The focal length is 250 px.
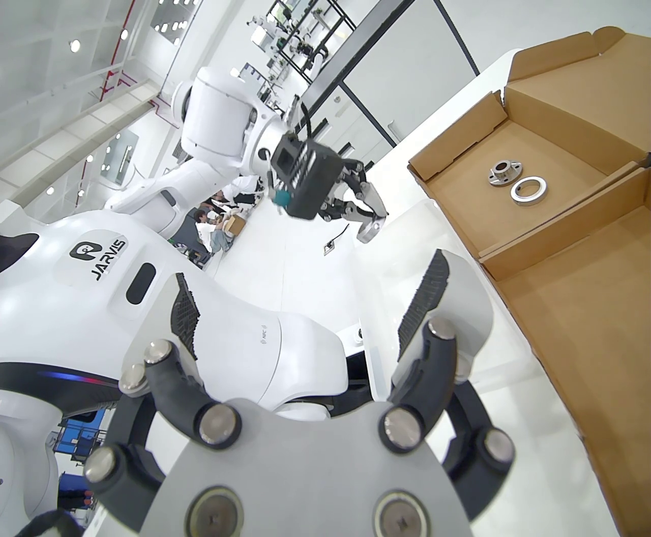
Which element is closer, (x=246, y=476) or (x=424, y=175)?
(x=246, y=476)

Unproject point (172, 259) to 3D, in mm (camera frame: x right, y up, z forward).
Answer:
(-232, 1, 406)

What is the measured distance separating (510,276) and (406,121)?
79.6 cm

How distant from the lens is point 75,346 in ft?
0.889

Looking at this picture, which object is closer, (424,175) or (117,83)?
(424,175)

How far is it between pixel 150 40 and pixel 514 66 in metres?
6.724

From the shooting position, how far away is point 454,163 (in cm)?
53.4

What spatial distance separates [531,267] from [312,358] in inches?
15.94

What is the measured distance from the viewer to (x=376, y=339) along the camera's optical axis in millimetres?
414

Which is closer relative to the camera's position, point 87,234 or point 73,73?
point 87,234

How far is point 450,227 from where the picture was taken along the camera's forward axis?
370mm

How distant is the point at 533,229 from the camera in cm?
30.5

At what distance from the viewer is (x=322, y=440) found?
0.186ft

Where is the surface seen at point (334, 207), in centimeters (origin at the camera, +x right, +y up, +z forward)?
(2.9, 7.0, 32.6)

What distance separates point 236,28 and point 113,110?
2871mm

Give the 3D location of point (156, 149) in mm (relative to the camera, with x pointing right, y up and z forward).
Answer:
(-3483, 2492, 5415)

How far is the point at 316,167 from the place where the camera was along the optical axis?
0.206 meters

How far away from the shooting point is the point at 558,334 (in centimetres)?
28.3

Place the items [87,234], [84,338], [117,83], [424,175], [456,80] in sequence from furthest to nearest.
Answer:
1. [117,83]
2. [456,80]
3. [424,175]
4. [87,234]
5. [84,338]

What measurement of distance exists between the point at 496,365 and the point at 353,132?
0.887m

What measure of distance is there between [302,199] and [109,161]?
7010 millimetres

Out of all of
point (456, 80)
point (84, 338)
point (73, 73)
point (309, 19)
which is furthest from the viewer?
point (73, 73)

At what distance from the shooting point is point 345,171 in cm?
29.7
